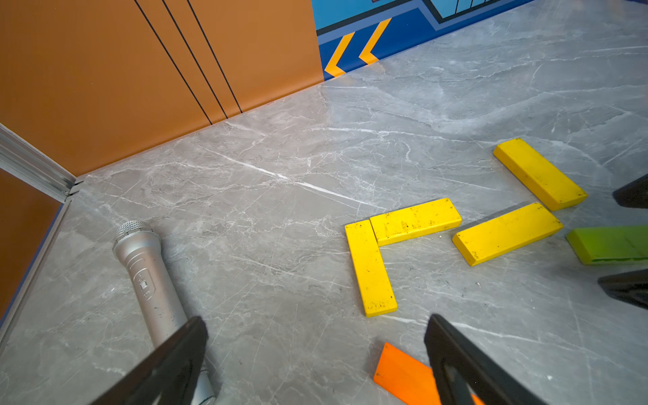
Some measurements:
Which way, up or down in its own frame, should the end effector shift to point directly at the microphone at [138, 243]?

down

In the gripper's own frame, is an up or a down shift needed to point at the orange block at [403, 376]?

down

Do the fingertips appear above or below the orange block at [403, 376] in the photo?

Above.

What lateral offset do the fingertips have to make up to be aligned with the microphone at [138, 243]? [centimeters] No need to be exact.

left: 22

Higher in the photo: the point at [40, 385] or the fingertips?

The fingertips.

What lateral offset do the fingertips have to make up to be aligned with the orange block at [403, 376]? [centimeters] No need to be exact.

right: 7

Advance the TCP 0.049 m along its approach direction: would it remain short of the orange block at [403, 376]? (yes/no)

No.

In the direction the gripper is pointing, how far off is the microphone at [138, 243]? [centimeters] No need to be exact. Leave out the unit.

16

